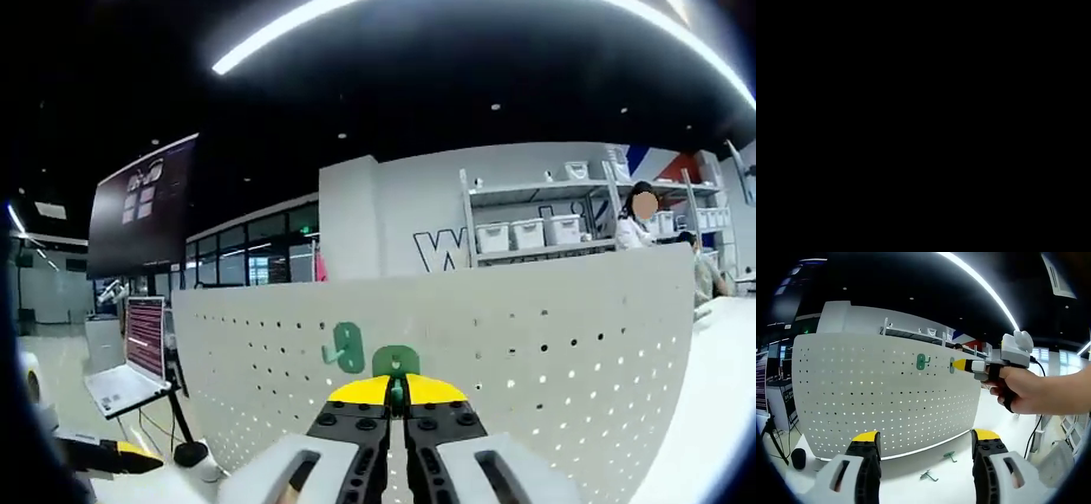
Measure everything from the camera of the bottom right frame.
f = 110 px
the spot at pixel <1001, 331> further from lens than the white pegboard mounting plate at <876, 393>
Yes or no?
yes
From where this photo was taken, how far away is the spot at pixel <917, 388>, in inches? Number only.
12.2
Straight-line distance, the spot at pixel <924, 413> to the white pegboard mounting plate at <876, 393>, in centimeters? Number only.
15.8
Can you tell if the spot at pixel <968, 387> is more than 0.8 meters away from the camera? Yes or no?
no
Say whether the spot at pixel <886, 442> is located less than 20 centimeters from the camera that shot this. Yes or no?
no
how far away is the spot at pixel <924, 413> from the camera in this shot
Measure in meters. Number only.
0.334
